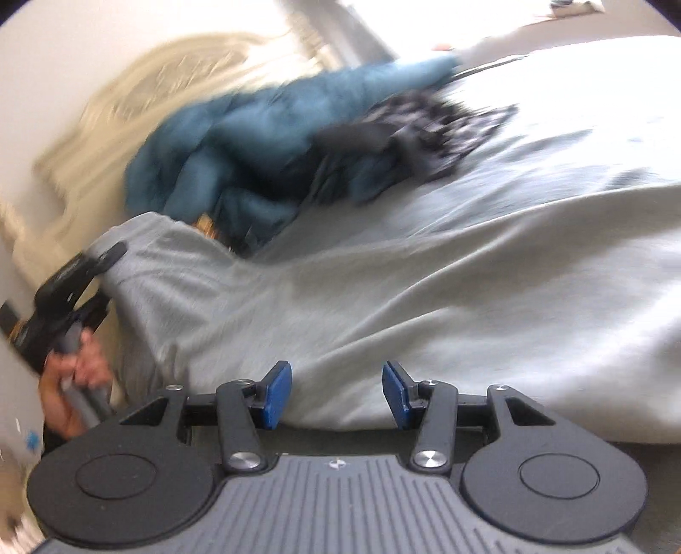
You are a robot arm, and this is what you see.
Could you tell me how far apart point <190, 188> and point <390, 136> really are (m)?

0.453

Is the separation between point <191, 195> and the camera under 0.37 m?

No

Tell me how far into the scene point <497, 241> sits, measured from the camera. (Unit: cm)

23.1

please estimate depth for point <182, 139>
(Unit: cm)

74.8

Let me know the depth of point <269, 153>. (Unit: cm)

68.5

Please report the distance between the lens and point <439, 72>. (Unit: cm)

102.0

